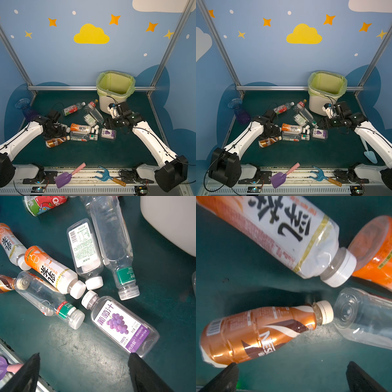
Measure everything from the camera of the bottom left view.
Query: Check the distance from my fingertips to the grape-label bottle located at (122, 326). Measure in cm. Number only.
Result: 15.5
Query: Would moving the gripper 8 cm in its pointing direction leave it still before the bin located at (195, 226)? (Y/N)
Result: Y
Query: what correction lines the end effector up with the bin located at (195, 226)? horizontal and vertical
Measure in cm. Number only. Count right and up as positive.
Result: (17.2, 9.0)
